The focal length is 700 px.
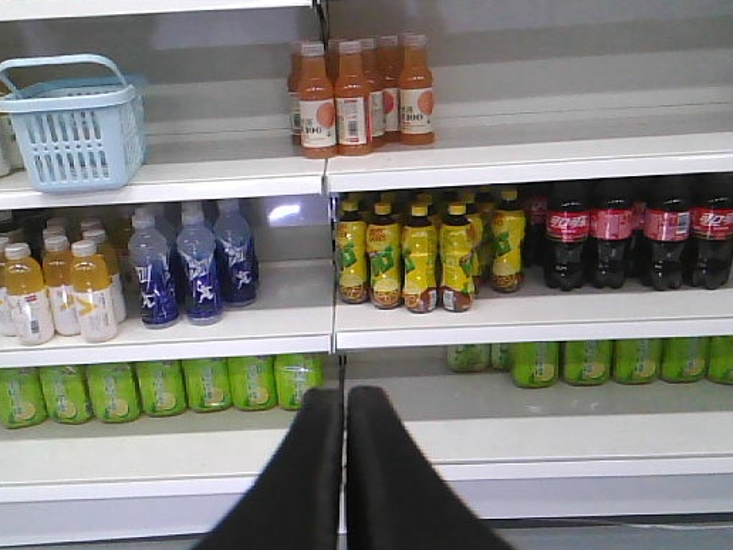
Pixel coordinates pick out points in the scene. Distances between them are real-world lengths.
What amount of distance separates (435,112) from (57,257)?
0.800 metres

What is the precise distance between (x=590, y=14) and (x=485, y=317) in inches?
25.30

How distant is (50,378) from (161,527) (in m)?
0.382

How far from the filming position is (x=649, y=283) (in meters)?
1.394

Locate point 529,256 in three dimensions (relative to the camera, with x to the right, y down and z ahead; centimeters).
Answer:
(33.7, -3.8, 147.4)

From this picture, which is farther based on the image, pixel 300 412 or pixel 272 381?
pixel 272 381

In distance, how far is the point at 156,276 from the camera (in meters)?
1.295

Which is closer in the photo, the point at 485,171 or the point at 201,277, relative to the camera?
the point at 485,171

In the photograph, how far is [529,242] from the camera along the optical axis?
4.759ft

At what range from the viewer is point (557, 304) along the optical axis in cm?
134.1

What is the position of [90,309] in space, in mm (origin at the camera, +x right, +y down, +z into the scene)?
(-498, 62, 1253)

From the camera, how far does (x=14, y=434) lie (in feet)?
4.795

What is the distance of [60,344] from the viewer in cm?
128.3

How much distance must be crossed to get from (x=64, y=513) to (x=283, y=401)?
47.3cm

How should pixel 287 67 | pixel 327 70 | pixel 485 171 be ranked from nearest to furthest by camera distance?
pixel 485 171 < pixel 327 70 < pixel 287 67

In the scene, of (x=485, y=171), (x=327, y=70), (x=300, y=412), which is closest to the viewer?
(x=300, y=412)

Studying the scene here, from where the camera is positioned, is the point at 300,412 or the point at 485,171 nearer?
the point at 300,412

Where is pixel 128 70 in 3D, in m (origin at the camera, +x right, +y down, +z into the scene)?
(-0.490, -0.422, 1.429)

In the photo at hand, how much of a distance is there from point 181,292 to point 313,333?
0.287 m

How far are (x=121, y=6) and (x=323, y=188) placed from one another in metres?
0.414

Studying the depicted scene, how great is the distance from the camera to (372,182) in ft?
3.833

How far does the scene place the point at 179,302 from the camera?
1371 mm

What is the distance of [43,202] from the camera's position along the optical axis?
1.157 m
